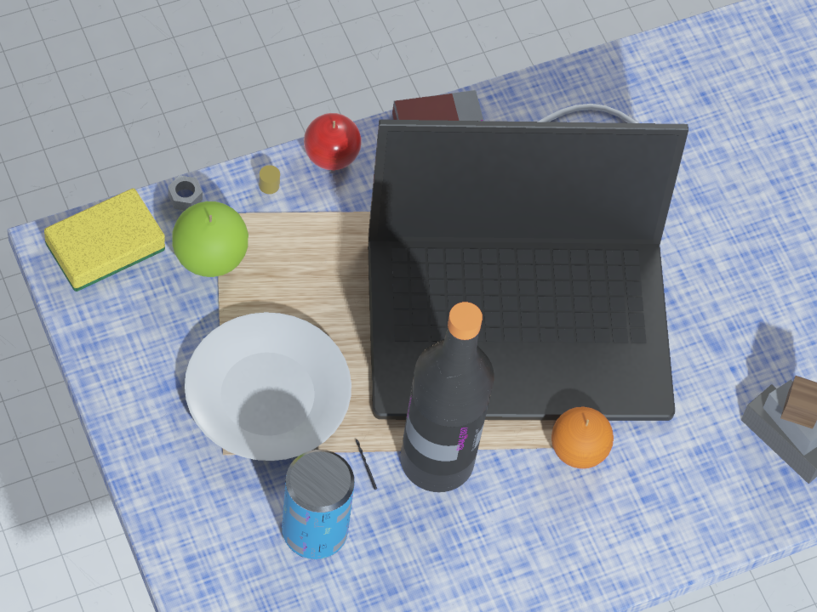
The z-distance from the camera to the can at <317, 504> is 2.4 m.
Between the spot at <374, 105> and the laptop at <526, 260>, the lens is nearest to the laptop at <526, 260>.
The depth at the plate at <268, 386> is 2.6 m.
Between the spot at <415, 473> and the laptop at <526, 260>, the distance is 0.3 m.
